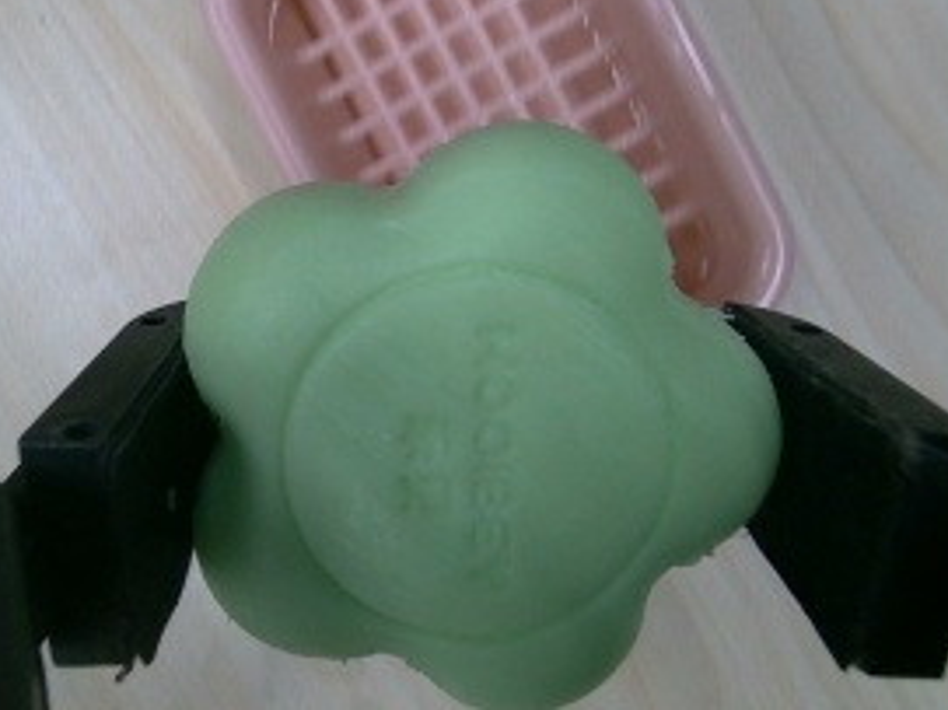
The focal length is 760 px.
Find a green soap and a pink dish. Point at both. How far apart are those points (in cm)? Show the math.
Green soap: pixel (498, 414), depth ≈ 6.8 cm
Pink dish: pixel (439, 1), depth ≈ 17.0 cm
Difference in the image plane ≈ 7.6 cm
Depth difference = 17.0 - 6.8 = 10.2 cm
Straight-line distance = sqrt(difference in the image plane^2 + depth difference^2) = sqrt(7.6^2 + 10.2^2) = 12.7 cm
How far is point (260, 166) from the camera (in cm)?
18.1
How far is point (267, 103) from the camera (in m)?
0.148
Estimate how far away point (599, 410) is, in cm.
6.8
